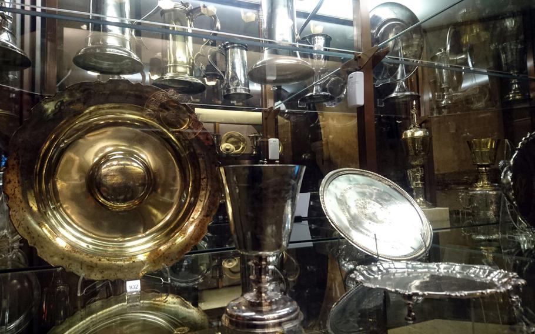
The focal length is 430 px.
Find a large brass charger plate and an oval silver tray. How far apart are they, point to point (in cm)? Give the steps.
Large brass charger plate: pixel (111, 179), depth ≈ 95.0 cm
Oval silver tray: pixel (435, 279), depth ≈ 79.4 cm
Difference across the image ≈ 68.5 cm
Depth difference = 95.0 - 79.4 = 15.6 cm
Straight-line distance = sqrt(difference across the image^2 + depth difference^2) = sqrt(68.5^2 + 15.6^2) = 70.3 cm
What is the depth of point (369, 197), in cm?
115.3
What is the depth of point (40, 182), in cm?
90.4
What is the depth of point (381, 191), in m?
1.17
